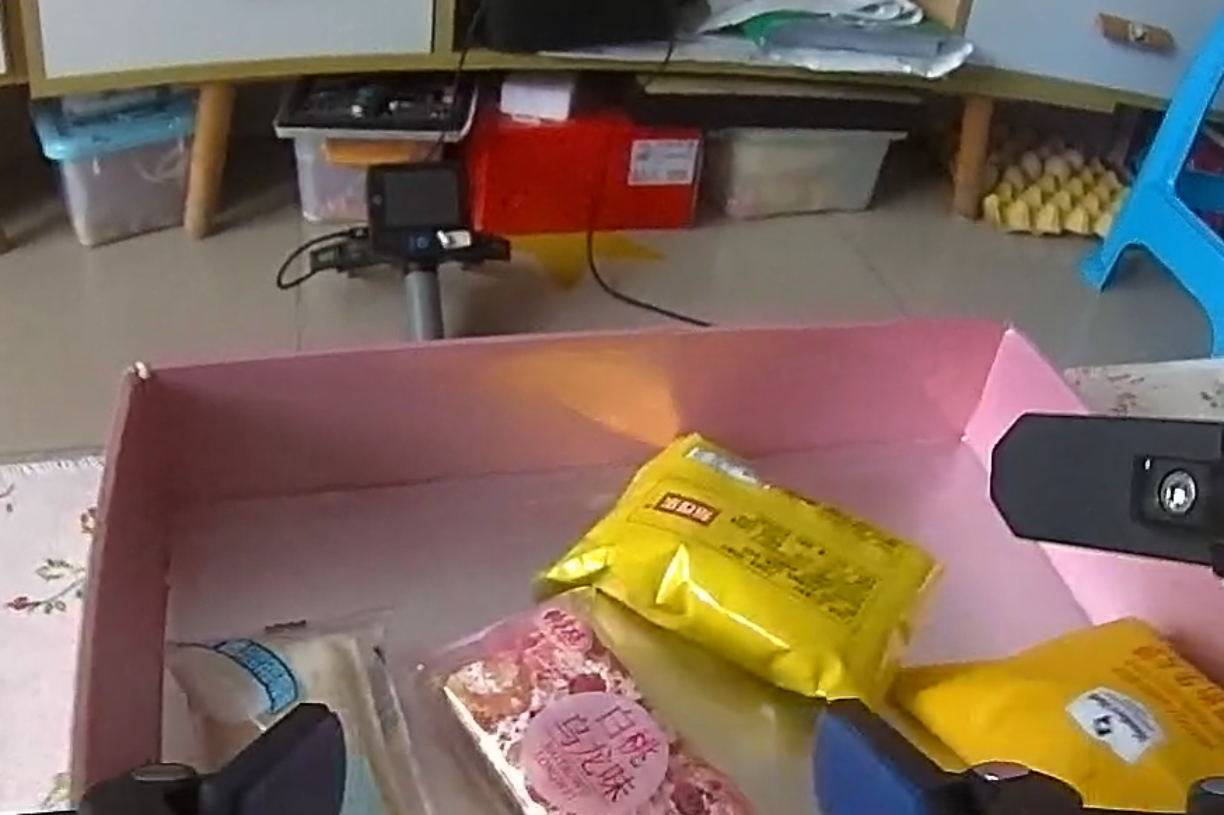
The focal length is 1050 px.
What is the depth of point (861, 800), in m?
0.118
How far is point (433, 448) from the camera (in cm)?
27.0
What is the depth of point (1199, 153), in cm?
113.1
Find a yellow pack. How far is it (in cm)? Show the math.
Pixel: (801, 593)
Edge pixels: (614, 505), (907, 637)
Apparent span = √((907 − 614)² + (637 − 505)²) = 321 px
Physical span ≈ 7.6 cm
Depth = focal length × physical span / apparent span = 1050 × 7.6 / 321 = 24.9 cm
